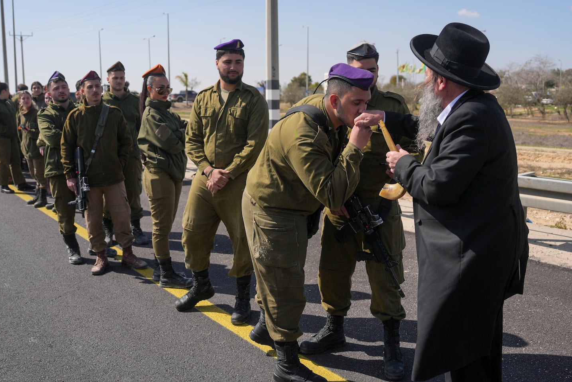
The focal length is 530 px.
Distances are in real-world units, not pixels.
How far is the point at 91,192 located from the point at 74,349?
2318 mm

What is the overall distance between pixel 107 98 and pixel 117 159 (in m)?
1.76

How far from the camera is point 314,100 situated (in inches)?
144

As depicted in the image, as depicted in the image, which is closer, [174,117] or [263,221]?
[263,221]

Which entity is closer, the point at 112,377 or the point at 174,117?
the point at 112,377

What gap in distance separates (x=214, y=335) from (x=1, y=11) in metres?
31.1

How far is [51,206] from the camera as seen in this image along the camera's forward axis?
9.38m

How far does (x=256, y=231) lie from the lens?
347 centimetres

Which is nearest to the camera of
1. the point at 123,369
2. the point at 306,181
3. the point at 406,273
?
the point at 306,181

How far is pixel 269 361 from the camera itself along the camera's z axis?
385cm

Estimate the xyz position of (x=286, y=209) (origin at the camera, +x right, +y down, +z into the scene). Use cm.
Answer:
(0, 12, 340)

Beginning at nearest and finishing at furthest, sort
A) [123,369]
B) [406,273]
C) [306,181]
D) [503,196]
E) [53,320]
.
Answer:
[503,196], [306,181], [123,369], [53,320], [406,273]

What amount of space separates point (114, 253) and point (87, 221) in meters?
0.66

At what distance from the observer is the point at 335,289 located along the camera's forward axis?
3976 millimetres

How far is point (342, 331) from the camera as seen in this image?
4.06m

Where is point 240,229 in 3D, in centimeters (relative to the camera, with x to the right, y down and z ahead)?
(-39, 33, 447)

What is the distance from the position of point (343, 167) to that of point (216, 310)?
2.31 meters

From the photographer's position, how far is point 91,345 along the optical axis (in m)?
4.07

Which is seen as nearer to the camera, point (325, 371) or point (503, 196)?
point (503, 196)

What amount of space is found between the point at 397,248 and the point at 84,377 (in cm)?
232

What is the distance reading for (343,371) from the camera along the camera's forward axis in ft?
12.2

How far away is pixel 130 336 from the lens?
13.9 ft

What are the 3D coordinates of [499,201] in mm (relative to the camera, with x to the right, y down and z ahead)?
(1010, 50, 2528)
